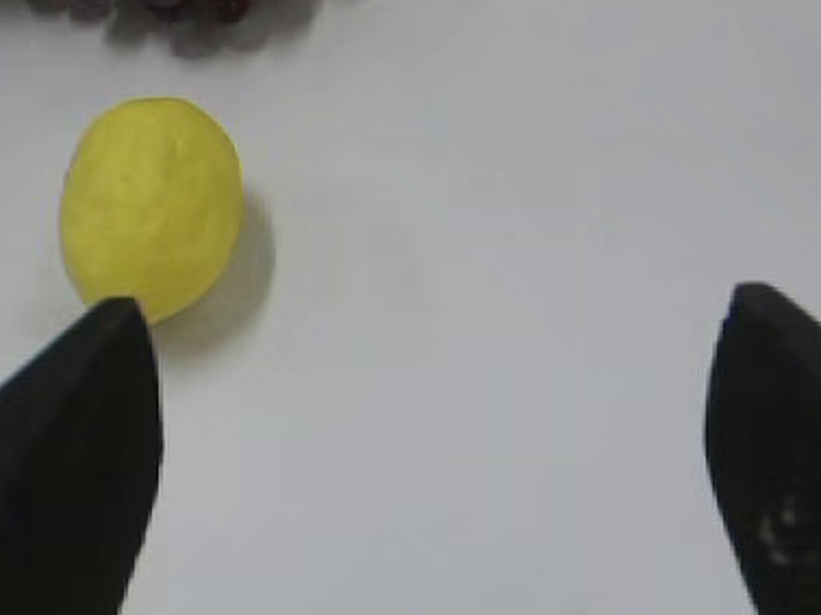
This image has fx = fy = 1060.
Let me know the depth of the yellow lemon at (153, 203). 33.2 centimeters
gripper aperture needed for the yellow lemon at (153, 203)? 5.7 centimeters
